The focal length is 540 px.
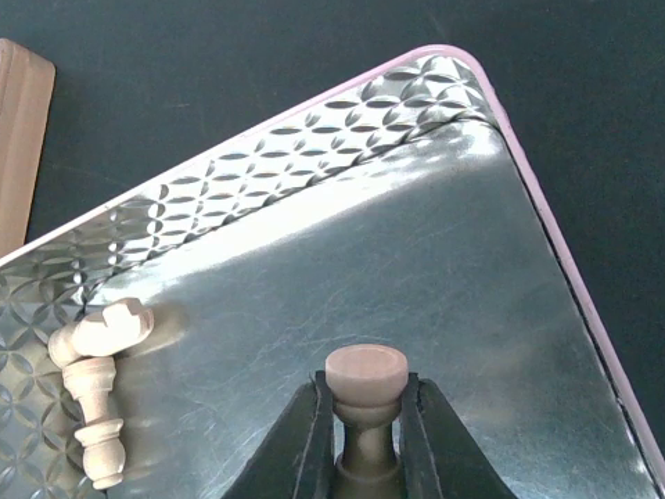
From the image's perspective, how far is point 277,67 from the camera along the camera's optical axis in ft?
0.654

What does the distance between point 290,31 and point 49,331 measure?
138 mm

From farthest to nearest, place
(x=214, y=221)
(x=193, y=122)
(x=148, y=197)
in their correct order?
1. (x=193, y=122)
2. (x=214, y=221)
3. (x=148, y=197)

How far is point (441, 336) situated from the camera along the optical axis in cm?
15.7

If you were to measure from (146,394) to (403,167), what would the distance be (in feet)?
0.391

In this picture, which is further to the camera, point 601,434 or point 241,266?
point 241,266

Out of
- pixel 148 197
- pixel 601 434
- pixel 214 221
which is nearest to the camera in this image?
pixel 601 434

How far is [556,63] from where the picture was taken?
0.158 m

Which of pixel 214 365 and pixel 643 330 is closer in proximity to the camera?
pixel 643 330

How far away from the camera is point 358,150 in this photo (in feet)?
0.538

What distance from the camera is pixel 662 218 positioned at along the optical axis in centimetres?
14.0

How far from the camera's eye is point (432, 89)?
0.143m

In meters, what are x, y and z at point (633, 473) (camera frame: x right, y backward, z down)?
(0.074, -0.132, 0.055)

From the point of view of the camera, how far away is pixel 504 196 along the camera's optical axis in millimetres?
156

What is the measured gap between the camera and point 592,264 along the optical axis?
0.145 m

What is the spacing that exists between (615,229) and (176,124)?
0.162 meters

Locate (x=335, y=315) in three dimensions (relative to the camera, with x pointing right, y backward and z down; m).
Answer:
(0.001, -0.171, 0.020)

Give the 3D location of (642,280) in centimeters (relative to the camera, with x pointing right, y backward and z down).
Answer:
(8.1, -14.0, 0.8)

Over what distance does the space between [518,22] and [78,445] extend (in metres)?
0.200

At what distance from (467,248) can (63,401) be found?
0.471 feet

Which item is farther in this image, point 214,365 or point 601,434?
point 214,365

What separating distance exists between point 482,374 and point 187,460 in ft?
0.334

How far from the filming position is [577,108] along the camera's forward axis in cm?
15.3
